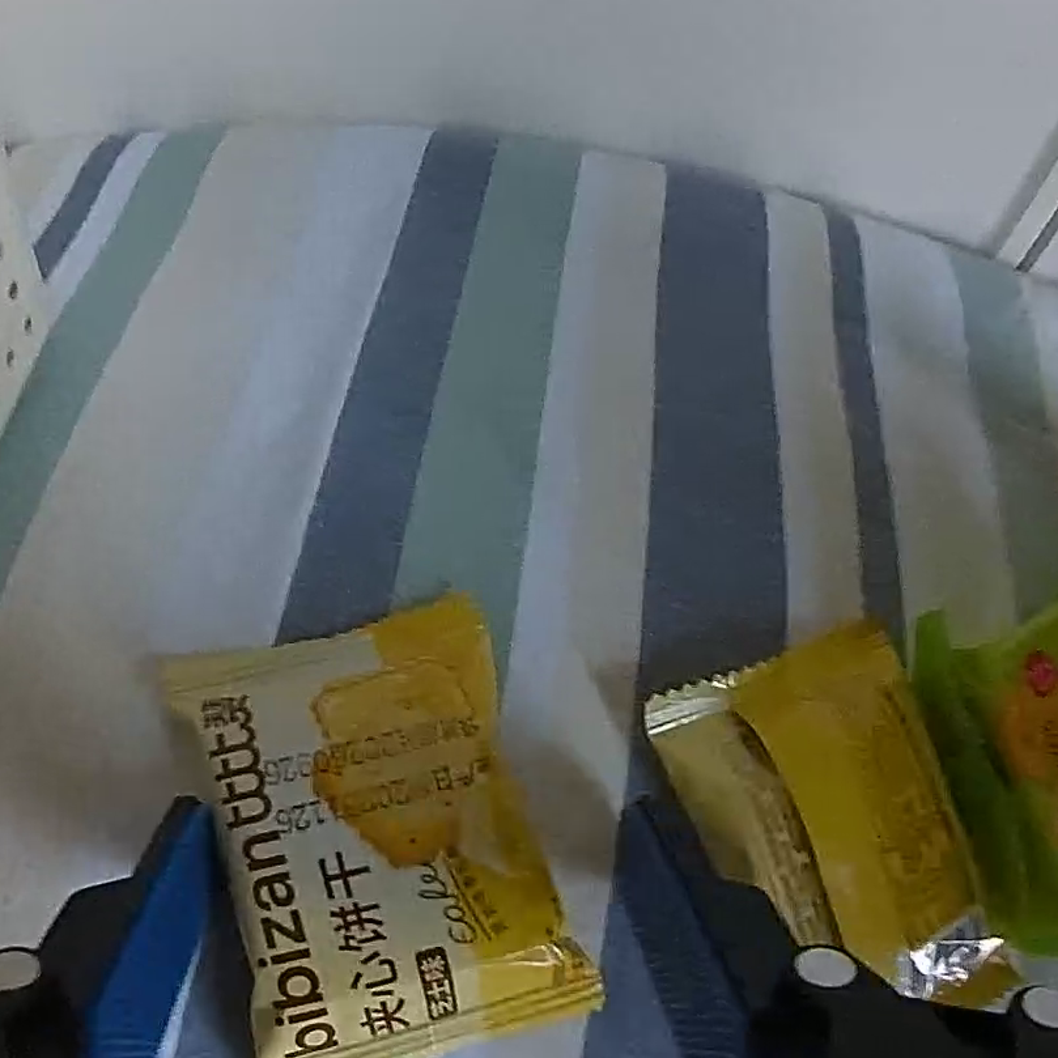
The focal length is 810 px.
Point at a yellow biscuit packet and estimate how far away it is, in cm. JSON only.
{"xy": [394, 900], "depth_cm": 10.7}
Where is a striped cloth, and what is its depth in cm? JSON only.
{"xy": [684, 423], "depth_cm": 15.2}
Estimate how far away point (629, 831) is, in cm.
11.5
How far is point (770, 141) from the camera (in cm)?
17.8
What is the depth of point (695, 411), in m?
0.153
